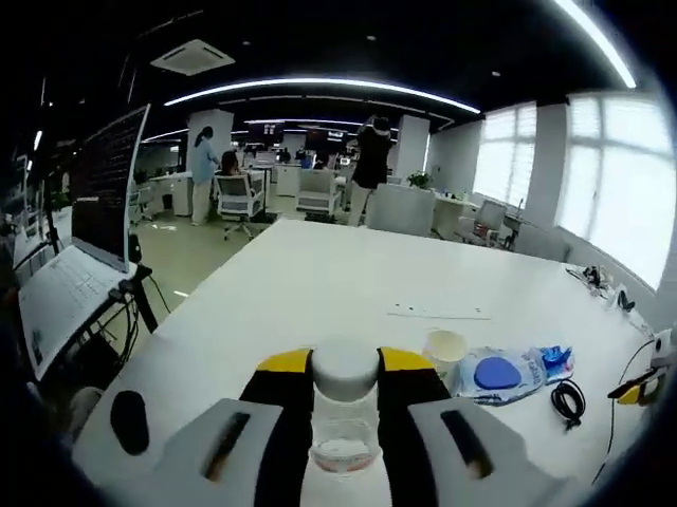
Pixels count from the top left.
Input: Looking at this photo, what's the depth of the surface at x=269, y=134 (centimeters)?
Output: about 297.2 cm
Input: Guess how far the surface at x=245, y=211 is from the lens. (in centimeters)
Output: about 250.0 cm
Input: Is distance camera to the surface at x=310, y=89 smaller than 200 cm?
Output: no
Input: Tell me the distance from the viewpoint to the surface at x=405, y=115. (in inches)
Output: about 197.7 in
